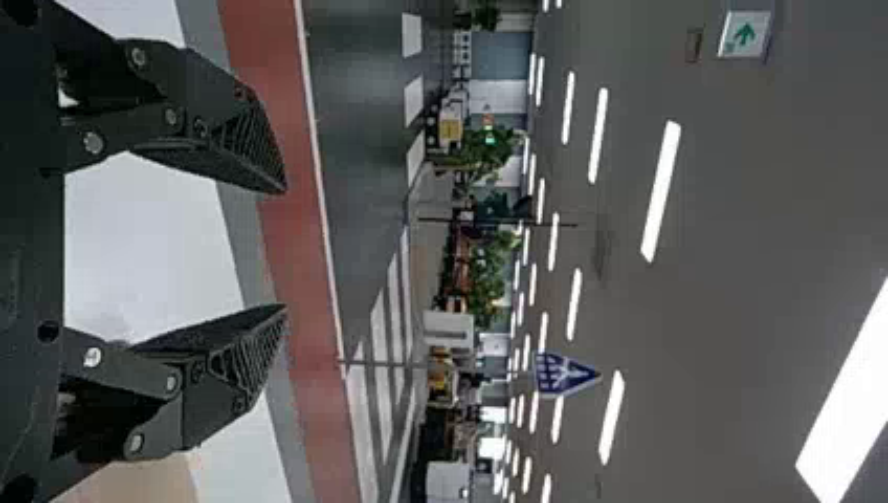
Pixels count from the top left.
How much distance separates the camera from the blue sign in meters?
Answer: The camera is 3.37 metres from the blue sign.
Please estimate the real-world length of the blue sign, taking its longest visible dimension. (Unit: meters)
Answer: I'd guess 0.47 metres.
